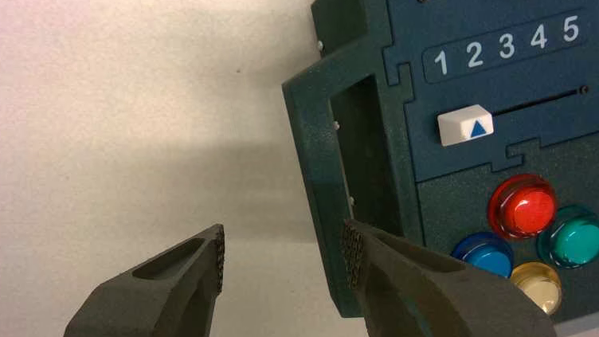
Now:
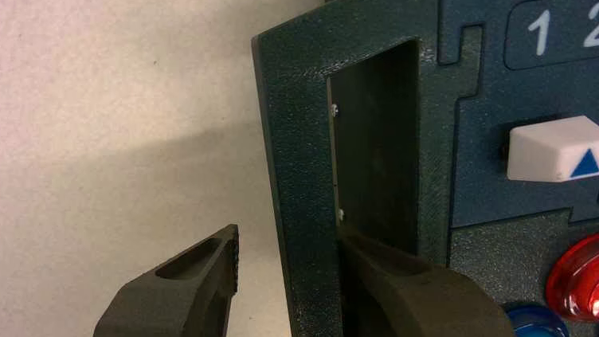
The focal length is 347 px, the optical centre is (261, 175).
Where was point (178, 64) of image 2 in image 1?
hidden
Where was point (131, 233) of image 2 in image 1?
[297, 209]
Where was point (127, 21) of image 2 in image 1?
hidden
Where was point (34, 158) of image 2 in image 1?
[258, 138]
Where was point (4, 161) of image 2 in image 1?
[238, 135]
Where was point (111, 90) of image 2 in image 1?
hidden
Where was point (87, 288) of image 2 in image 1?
[249, 243]
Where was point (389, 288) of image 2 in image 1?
on the gripper
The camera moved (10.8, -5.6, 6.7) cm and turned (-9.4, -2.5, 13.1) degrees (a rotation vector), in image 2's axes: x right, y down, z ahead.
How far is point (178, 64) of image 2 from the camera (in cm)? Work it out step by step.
Same point in image 1: hidden, so can't triangulate
Depth ≈ 16.1 cm
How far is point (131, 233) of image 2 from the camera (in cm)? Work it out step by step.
Same point in image 1: (297, 209)
Lens distortion: small
With the camera's turn undone = (297, 209) rotated by (9.4, 2.5, -13.1) degrees = (313, 142)
Parallax in x = 313 - 131 = 182 px
Pixels from centre = 313 - 261 = 52 px
Depth = (focal length × move right - pixels from centre × move ahead) / parallax = (347 × 10.8 - 52 × 6.7) / 182 = (3747.6 - 348.4) / 182 = 3399.2 / 182 = 18.7 cm
